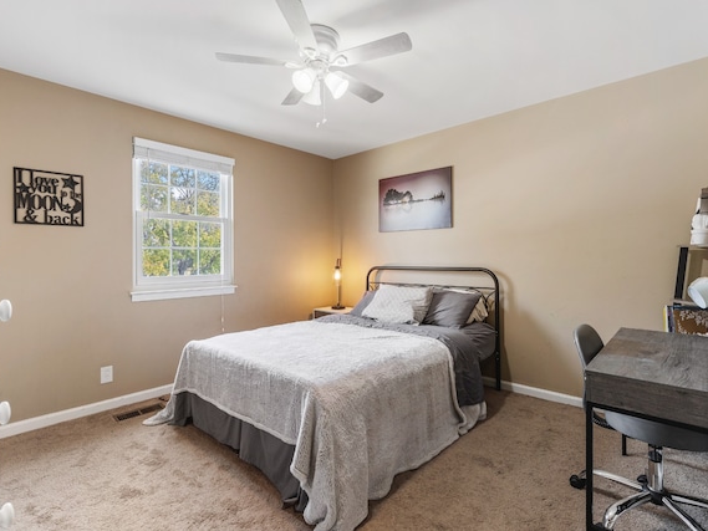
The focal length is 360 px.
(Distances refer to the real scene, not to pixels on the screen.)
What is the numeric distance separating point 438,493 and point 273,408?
3.21 ft

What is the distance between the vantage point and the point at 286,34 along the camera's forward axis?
7.03ft

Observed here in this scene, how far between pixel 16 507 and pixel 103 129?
2.60 m

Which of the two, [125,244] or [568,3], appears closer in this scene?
[568,3]

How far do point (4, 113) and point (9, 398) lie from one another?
78.0 inches

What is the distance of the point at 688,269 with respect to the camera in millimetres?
2555

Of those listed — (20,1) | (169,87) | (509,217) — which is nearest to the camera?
(20,1)

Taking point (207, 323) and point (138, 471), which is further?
point (207, 323)

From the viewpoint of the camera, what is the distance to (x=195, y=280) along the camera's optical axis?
3.54 meters

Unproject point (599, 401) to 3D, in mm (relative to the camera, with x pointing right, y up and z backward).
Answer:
(947, -525, -1422)

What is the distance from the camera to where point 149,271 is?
3.25 metres

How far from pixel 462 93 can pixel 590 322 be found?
6.88 ft

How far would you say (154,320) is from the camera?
3.24 meters

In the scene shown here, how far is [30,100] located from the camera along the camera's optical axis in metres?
2.60

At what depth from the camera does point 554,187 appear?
10.1 ft

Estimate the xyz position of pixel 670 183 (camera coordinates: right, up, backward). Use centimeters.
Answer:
(223, 58, -260)

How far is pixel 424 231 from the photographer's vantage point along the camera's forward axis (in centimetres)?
393

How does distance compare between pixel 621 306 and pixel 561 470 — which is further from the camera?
pixel 621 306

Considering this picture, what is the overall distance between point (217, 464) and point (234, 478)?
0.20m

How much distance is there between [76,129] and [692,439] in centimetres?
412

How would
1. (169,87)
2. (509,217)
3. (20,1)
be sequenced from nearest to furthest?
(20,1) < (169,87) < (509,217)

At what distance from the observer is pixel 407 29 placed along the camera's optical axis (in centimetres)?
212

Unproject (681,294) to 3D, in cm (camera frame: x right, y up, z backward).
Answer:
(217, -19, -245)
